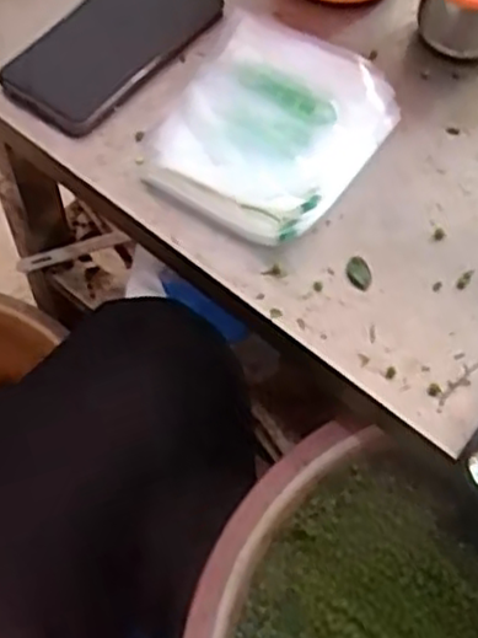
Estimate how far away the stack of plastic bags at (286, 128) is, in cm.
51.1
